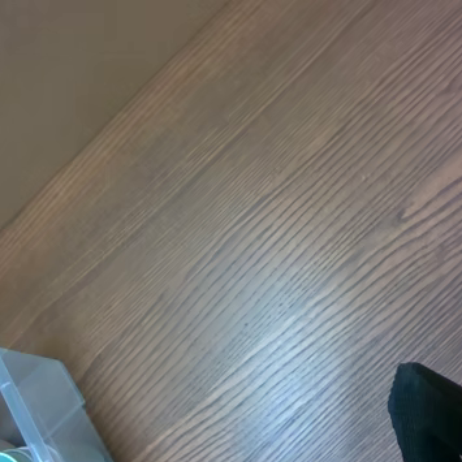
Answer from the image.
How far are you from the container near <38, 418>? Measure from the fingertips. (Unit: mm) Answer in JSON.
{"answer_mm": 350}
